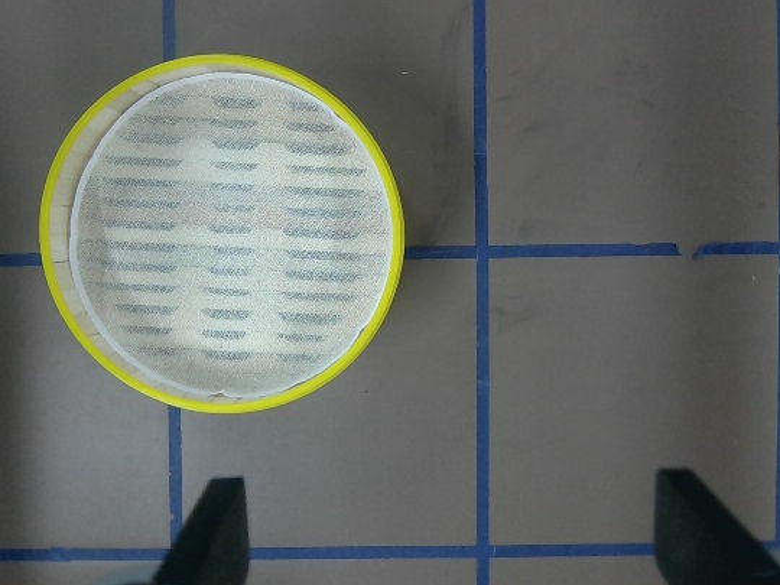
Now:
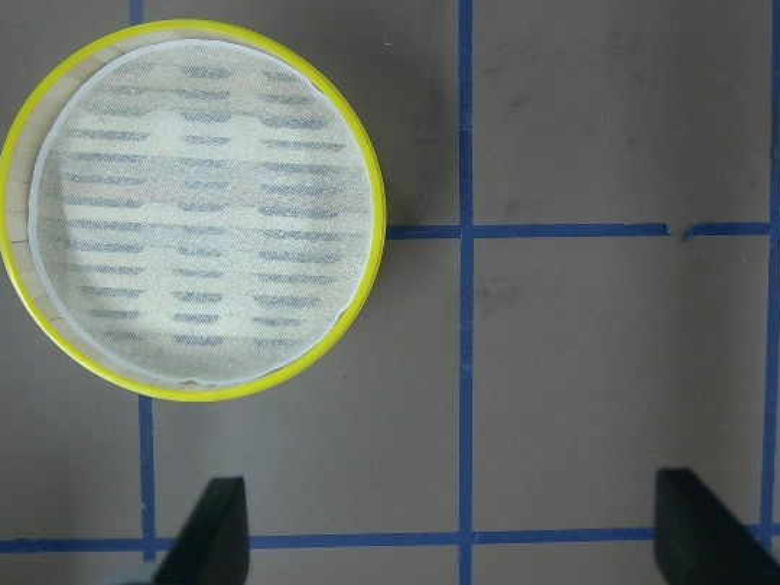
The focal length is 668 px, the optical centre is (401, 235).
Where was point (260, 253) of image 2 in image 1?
[285, 272]
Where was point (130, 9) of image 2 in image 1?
[164, 44]
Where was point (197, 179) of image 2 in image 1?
[226, 203]
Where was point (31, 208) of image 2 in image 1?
[72, 230]
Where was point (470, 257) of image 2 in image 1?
[485, 277]
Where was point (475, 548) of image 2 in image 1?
[493, 561]
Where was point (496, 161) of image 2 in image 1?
[510, 183]
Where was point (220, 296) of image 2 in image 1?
[247, 313]
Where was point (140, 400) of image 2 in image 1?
[171, 412]
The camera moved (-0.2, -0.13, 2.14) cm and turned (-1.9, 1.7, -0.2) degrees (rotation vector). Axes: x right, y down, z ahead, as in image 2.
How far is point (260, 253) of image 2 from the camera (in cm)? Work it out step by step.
Match in image 1: (285, 272)
Lens distortion: small
Corrected for the turn = (285, 272) rotated by (1.9, -1.7, 0.2) degrees = (265, 250)
Disparity in x = 265 − 260 = 5 px, too small to triangulate
Estimated depth ≈ 41.6 cm
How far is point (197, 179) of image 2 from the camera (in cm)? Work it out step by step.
Match in image 1: (226, 203)
Lens distortion: small
Corrected for the turn = (226, 203) rotated by (1.9, -1.7, 0.2) degrees = (204, 180)
Disparity in x = 204 − 197 = 7 px, too small to triangulate
Estimated depth ≈ 41.2 cm
